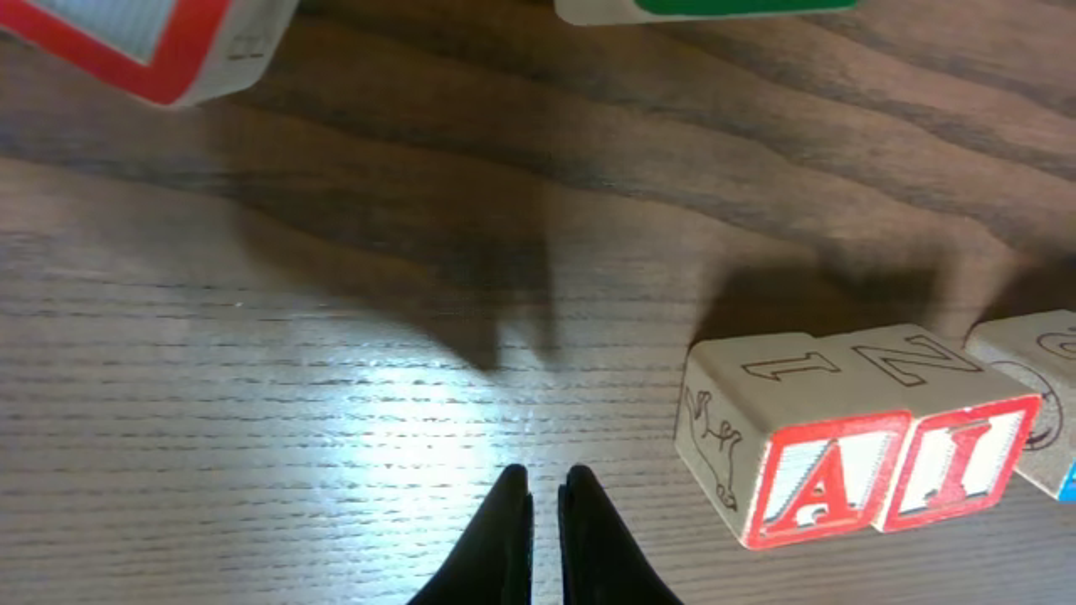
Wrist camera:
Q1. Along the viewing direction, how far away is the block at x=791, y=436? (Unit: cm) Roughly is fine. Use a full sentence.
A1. In this image, the depth of the block at x=791, y=436 is roughly 9 cm.

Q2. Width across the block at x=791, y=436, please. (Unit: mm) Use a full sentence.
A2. The block at x=791, y=436 measures 44 mm across.

